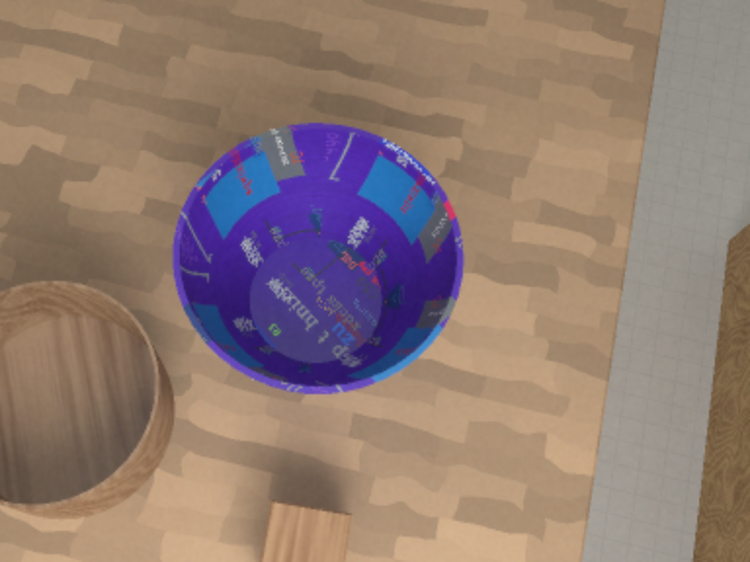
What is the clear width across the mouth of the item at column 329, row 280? Approximately 129 millimeters
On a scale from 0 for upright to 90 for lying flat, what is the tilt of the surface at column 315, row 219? Approximately 30°
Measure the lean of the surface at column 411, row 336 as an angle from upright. Approximately 21°
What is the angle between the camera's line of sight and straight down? Approximately 21°
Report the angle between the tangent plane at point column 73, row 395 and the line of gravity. Approximately 90°
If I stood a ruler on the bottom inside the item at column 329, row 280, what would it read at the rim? Approximately 68 millimeters
